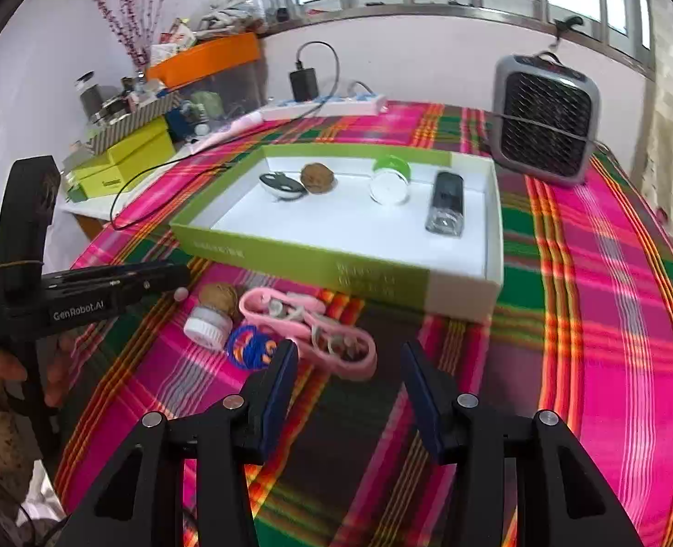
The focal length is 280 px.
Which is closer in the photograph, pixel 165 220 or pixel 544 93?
pixel 544 93

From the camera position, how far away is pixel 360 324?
16.0 centimetres

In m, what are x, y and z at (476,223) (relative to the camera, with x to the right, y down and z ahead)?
(0.109, -0.040, 0.201)

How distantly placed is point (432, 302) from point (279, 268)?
0.10 meters

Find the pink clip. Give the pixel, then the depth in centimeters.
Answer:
[312,331], 14.1 centimeters

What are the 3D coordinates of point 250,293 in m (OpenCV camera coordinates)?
(-0.051, 0.012, 0.161)

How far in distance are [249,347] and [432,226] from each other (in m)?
0.15

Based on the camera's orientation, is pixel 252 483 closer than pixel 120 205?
Yes

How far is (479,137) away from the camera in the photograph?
324 mm

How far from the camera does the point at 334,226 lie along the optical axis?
0.22 m

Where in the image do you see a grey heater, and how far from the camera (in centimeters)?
[545,118], 18.6 centimeters

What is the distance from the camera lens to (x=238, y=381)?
0.14 metres

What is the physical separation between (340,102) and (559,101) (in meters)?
0.36

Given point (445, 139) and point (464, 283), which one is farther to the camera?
point (445, 139)

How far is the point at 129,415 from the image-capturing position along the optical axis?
13.2 cm

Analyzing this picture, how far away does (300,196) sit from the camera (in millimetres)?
261

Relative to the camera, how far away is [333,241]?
211mm

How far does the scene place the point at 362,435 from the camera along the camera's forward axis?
0.384 ft

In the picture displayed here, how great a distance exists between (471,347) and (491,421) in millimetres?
80
